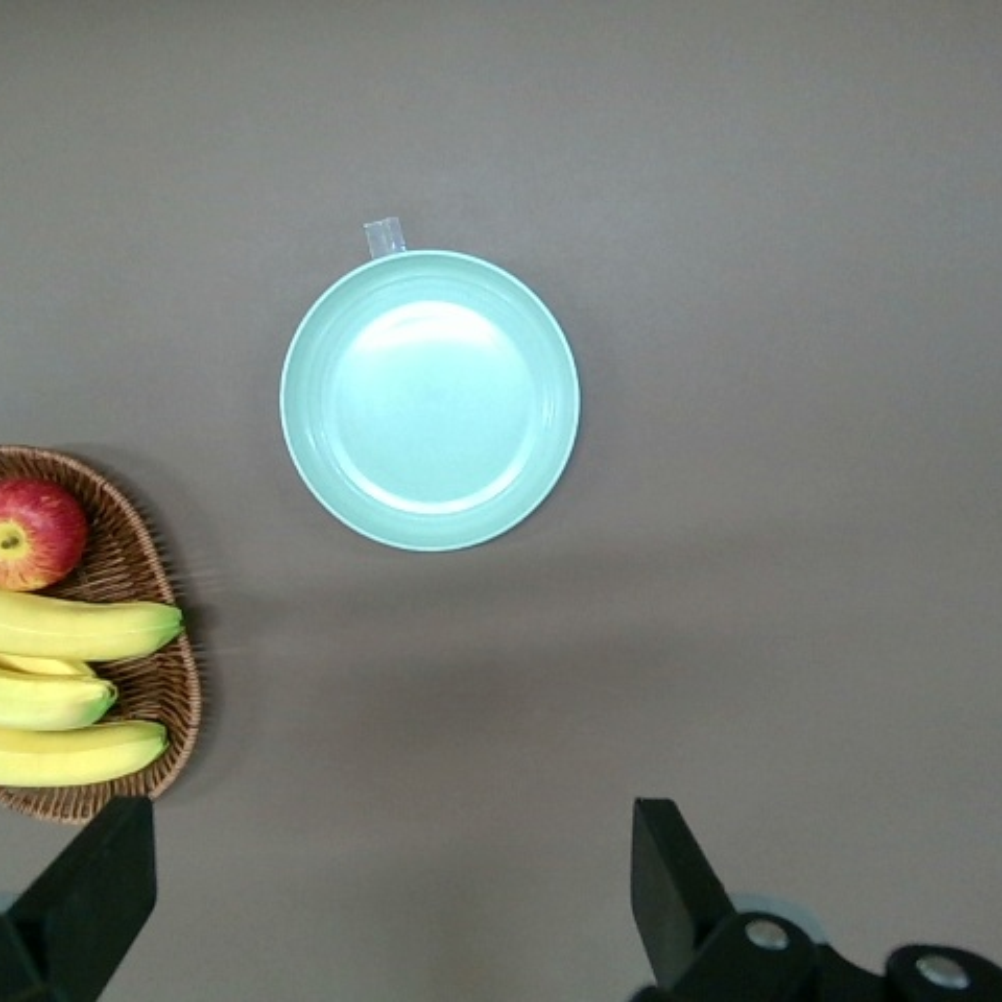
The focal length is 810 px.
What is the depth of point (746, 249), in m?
0.533
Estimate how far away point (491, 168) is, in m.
0.534
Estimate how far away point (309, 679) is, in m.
0.594
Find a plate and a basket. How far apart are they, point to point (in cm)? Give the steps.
Plate: at (428, 397), depth: about 55.2 cm
Basket: at (122, 568), depth: about 57.5 cm
Difference in the image plane: about 24.9 cm
Depth difference = 57.5 - 55.2 = 2.3 cm
Total distance = sqrt(difference in the image plane^2 + depth difference^2) = sqrt(24.9^2 + 2.3^2) = 25.0 cm
